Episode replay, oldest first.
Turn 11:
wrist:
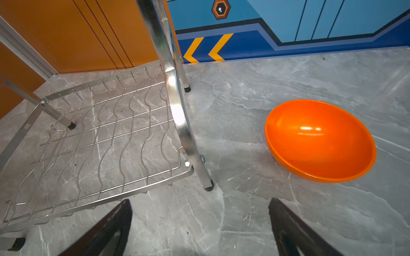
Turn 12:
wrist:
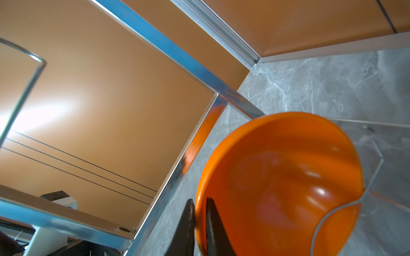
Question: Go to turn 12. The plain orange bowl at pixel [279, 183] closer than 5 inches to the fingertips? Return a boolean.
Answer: true

